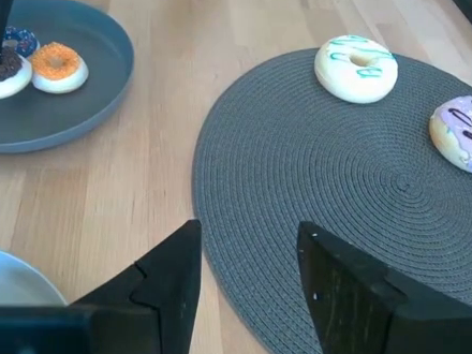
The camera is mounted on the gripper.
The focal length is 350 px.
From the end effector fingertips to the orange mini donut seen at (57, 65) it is twenty-nine centimetres.
